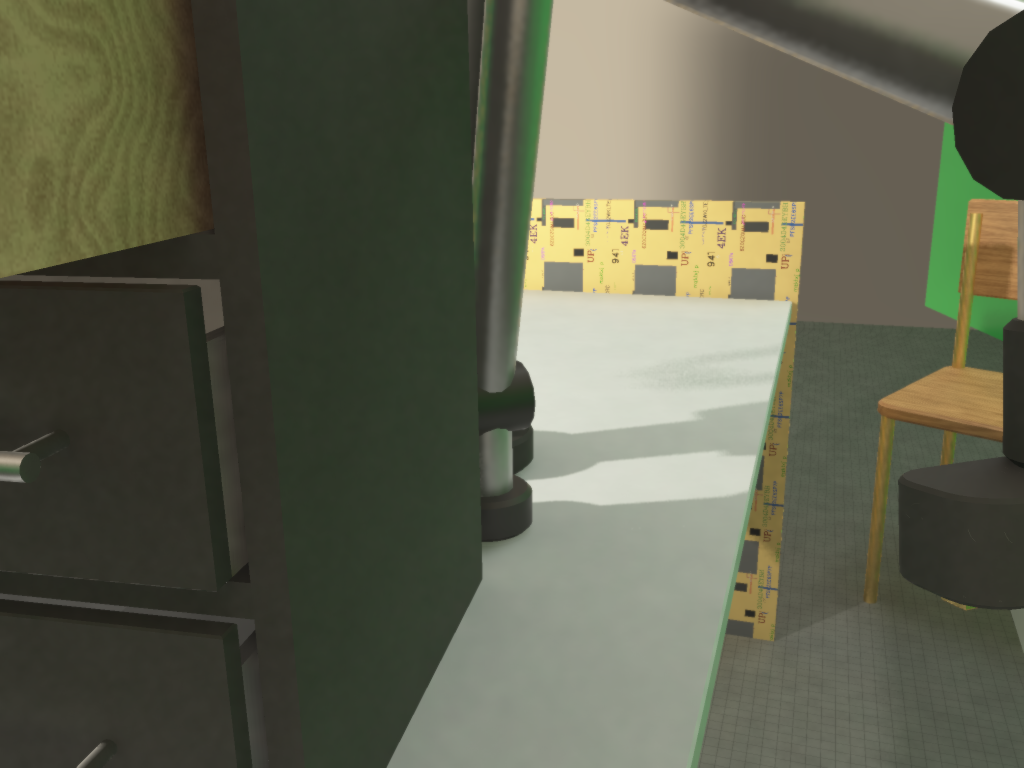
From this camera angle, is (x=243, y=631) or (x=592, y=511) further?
(x=592, y=511)

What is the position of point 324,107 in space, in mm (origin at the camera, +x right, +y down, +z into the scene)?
(-78, -116, 391)

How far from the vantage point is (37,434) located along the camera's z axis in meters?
0.369

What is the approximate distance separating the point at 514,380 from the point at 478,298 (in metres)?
0.083

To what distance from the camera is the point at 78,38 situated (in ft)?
0.919

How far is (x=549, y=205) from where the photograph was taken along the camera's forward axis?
1829mm

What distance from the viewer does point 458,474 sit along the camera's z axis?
630 mm

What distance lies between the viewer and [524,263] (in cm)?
71.4

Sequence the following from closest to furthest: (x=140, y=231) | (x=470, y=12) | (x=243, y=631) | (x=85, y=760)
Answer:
(x=140, y=231) → (x=85, y=760) → (x=243, y=631) → (x=470, y=12)

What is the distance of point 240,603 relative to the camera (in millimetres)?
385

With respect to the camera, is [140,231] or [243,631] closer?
[140,231]

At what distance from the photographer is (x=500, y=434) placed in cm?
76.7

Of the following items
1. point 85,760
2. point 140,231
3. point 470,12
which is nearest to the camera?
point 140,231

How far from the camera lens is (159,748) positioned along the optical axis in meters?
0.400

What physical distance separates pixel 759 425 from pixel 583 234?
0.854 metres

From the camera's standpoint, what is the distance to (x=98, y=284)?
35.3 centimetres

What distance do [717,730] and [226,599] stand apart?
1.451 meters

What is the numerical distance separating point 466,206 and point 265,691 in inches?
13.50

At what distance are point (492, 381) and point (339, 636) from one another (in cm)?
33.9

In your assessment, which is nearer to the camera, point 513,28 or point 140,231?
point 140,231

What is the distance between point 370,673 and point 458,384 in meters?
0.209

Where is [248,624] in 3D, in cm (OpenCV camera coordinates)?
(-17.4, 15.8, 61.7)

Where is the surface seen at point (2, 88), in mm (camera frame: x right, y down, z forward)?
(-137, -79, 251)
